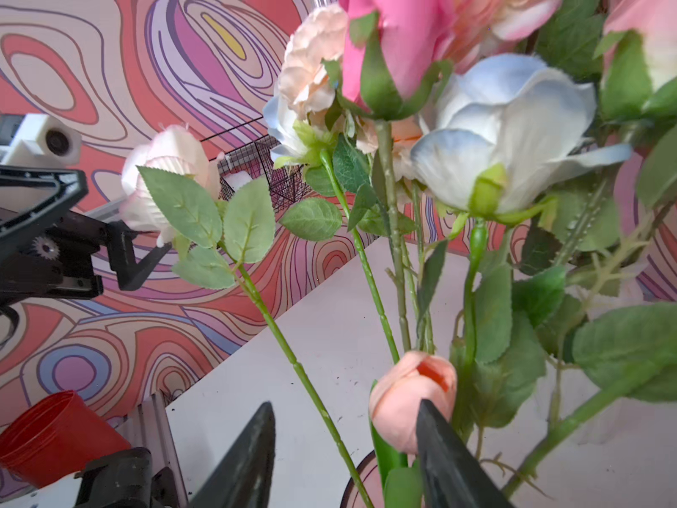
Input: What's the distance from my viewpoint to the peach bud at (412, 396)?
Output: 4.3 inches
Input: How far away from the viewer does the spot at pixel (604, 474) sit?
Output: 12.5 inches
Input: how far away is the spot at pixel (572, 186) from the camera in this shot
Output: 5.1 inches
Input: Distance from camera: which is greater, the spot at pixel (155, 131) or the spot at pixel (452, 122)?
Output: the spot at pixel (155, 131)
